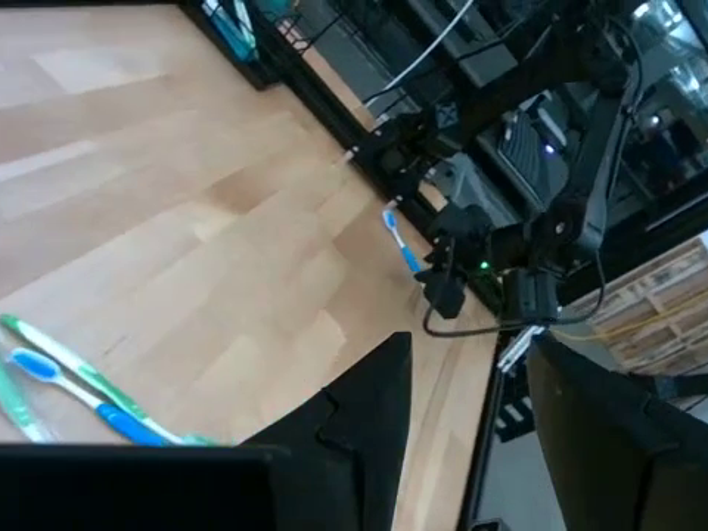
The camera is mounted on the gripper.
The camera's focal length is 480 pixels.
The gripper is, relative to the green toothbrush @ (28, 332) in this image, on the right.
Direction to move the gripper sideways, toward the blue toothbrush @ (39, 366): left.
